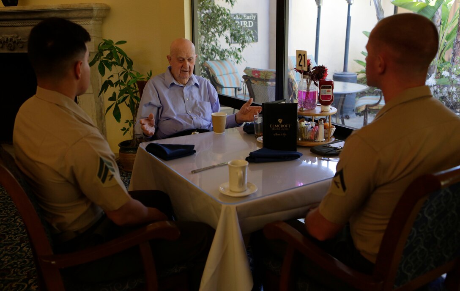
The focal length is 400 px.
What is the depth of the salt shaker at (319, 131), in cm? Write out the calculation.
Endpoints: (320, 118), (320, 141)
Real size: about 11.3 cm
Size in pixels = 141 - 118 = 23 px
Distance from the camera = focal length * real size / size in pixels = 400 * 11.3 / 23 = 196.5 cm
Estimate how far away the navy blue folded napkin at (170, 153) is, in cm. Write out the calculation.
Endpoints: (145, 149), (195, 151)
Real size: about 23.0 cm
Size in pixels = sqrt((195 - 145)^2 + (151 - 149)^2) = 50 px
Distance from the camera = focal length * real size / size in pixels = 400 * 23.0 / 50 = 184.0 cm
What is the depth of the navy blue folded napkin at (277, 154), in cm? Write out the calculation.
Endpoints: (246, 157), (302, 153)
Real size: about 23.9 cm
Size in pixels = sqrt((302 - 246)^2 + (157 - 153)^2) = 56 px
Distance from the camera = focal length * real size / size in pixels = 400 * 23.9 / 56 = 170.7 cm
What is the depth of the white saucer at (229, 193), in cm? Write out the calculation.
Endpoints: (219, 190), (257, 189)
Real size: about 13.2 cm
Size in pixels = sqrt((257 - 219)^2 + (190 - 189)^2) = 38 px
Distance from the camera = focal length * real size / size in pixels = 400 * 13.2 / 38 = 138.9 cm
